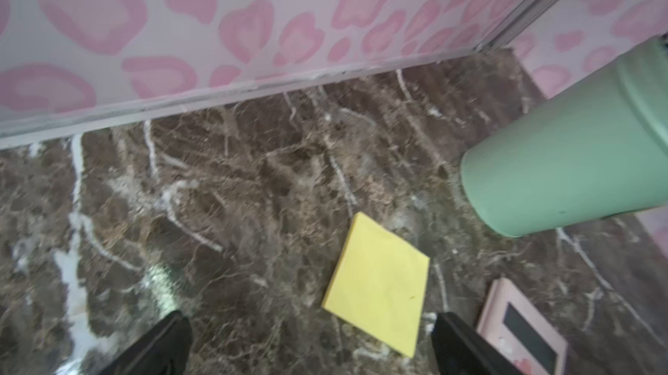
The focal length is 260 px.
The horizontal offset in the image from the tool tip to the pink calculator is 0.174 metres to the right.
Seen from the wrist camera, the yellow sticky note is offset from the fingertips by 0.049 metres to the right.
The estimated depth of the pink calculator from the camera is 0.219 metres.
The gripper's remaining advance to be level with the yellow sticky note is 0.077 metres.
